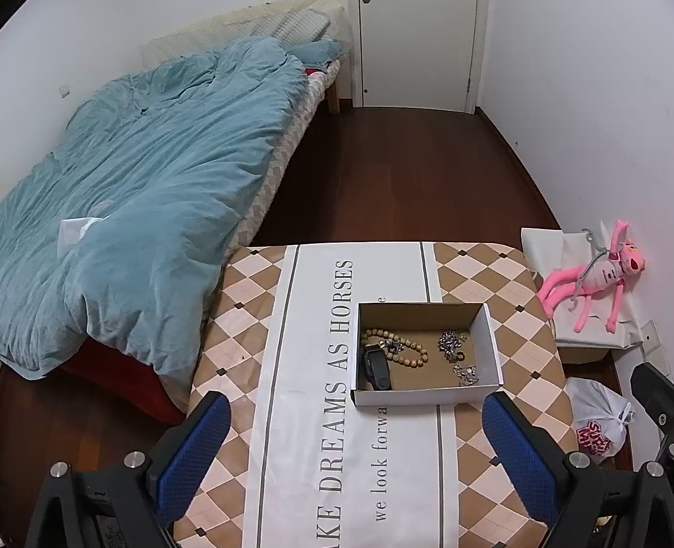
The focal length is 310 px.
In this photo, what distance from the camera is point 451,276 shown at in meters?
0.510

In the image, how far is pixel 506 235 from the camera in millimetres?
1203

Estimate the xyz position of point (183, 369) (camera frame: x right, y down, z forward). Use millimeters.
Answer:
(-233, 138, 415)

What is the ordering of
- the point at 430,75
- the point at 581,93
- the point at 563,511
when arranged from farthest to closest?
the point at 430,75 > the point at 581,93 > the point at 563,511

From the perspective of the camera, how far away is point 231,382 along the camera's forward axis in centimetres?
41.6

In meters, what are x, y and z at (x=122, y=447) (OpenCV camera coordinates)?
(-0.740, 0.557, 0.747)

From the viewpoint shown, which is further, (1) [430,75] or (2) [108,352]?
(1) [430,75]

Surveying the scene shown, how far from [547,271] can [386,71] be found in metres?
1.864

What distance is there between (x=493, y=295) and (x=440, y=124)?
1.876 meters

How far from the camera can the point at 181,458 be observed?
0.070m

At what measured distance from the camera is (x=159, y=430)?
791 millimetres

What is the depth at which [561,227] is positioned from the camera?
3.553 feet

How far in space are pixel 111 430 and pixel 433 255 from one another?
1156mm

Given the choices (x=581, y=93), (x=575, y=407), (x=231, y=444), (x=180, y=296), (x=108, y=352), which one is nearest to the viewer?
(x=231, y=444)

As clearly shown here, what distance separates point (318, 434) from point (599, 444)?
0.705 metres

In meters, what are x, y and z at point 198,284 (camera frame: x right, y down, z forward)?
(-0.219, 0.012, 0.459)

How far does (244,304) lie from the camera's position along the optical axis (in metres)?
0.506

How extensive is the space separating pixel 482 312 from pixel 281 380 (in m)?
0.296

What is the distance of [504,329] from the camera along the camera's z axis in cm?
43.6

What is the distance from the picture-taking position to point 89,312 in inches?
13.73

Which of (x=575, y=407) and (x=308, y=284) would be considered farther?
(x=575, y=407)

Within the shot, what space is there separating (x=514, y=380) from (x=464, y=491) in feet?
0.580
